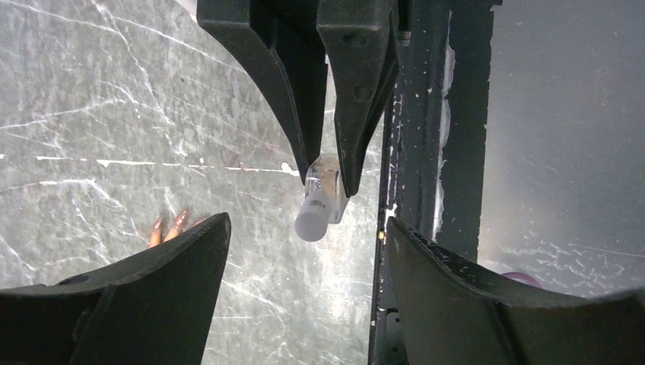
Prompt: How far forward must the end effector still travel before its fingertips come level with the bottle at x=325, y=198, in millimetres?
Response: 23 mm

